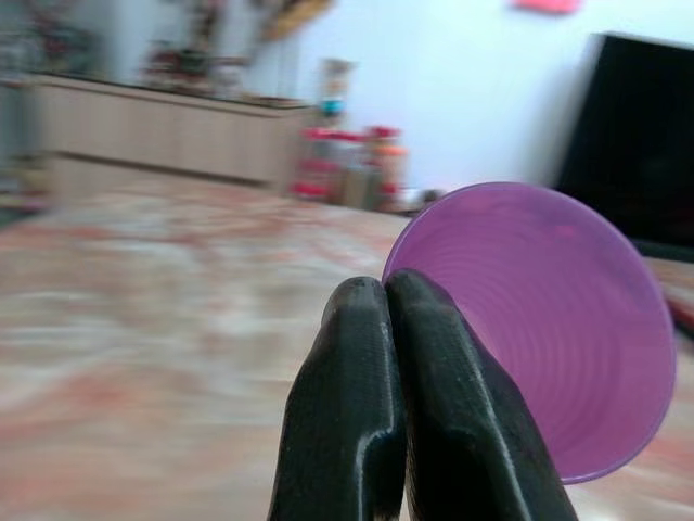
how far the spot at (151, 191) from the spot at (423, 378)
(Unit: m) 0.878
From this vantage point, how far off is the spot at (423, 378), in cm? 6.3
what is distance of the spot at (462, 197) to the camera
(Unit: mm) 123
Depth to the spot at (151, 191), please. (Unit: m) 0.836
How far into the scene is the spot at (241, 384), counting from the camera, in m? 0.332
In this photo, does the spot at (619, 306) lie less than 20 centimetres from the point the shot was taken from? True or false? true
